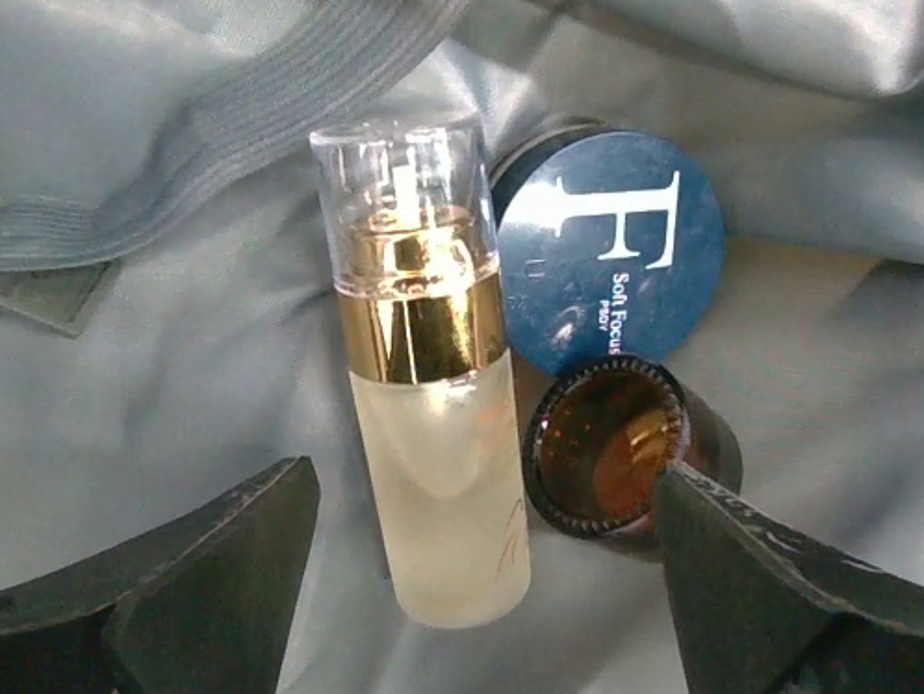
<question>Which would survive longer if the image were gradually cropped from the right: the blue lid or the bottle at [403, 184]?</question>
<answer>The bottle</answer>
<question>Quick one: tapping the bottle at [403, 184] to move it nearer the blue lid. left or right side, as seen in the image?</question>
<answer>Left</answer>
